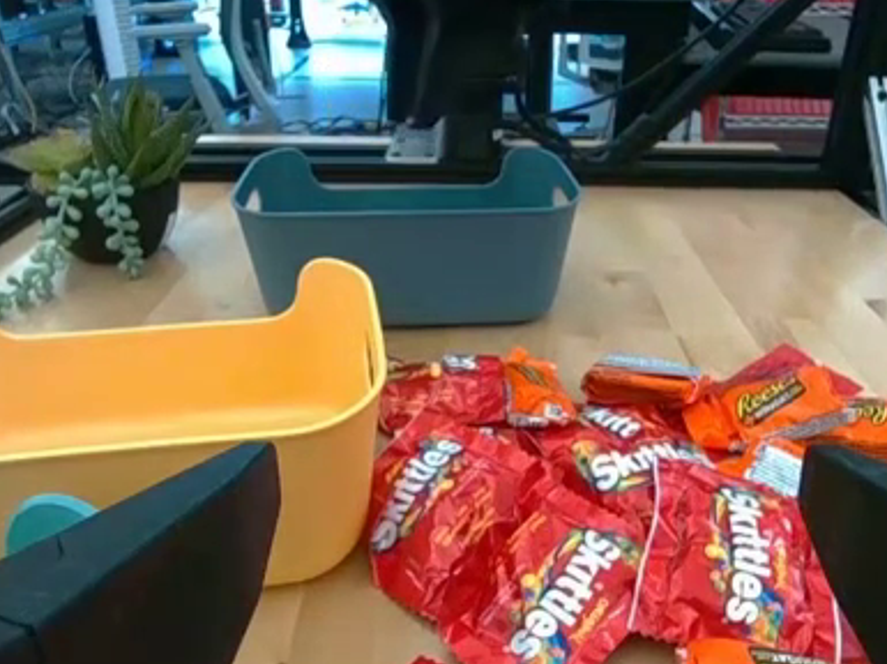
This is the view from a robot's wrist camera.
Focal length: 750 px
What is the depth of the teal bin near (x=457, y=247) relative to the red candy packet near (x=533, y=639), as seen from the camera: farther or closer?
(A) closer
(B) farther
(B)
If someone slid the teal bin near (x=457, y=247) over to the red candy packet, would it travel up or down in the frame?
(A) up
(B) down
(B)
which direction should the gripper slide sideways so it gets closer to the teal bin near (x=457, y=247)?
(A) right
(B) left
(B)
